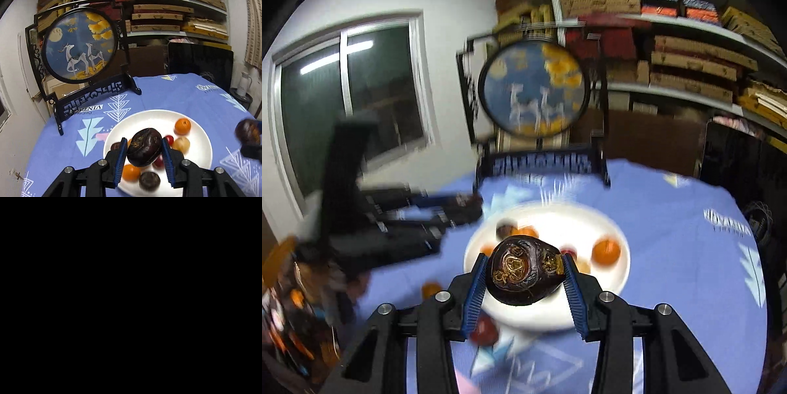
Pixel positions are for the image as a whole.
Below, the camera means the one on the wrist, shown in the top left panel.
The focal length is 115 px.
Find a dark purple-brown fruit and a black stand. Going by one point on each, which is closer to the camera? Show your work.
Dark purple-brown fruit: at (143, 147), depth ≈ 10.2 cm
Black stand: at (80, 45), depth ≈ 31.8 cm
Comparison: 10.2 < 31.8
Closer: dark purple-brown fruit
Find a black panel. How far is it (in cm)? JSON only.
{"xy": [200, 61], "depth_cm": 108.3}
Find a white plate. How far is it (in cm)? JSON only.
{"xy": [199, 158], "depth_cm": 23.5}
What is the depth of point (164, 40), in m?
1.083
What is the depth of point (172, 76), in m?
0.663
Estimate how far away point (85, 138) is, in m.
0.319
